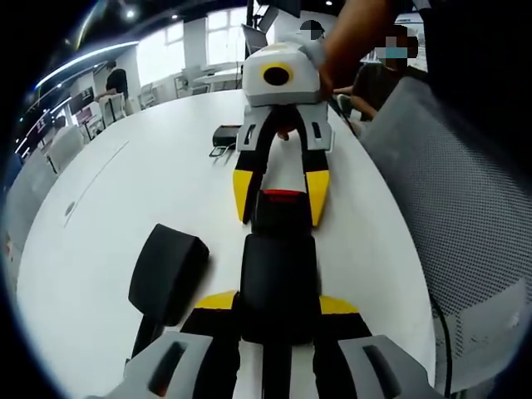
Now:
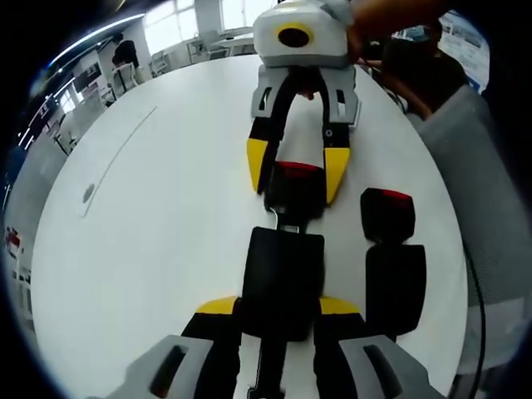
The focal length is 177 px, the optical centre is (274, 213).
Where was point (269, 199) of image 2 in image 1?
moved
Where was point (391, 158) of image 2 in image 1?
hidden
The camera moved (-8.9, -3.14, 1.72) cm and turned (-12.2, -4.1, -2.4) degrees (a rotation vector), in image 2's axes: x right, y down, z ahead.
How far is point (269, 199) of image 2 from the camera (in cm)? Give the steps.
Match in image 1: it moved, so can't triangulate
Depth by eye ≈ 14.2 cm
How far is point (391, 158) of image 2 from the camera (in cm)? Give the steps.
Match in image 1: hidden, so can't triangulate
Depth by eye ≈ 19.2 cm
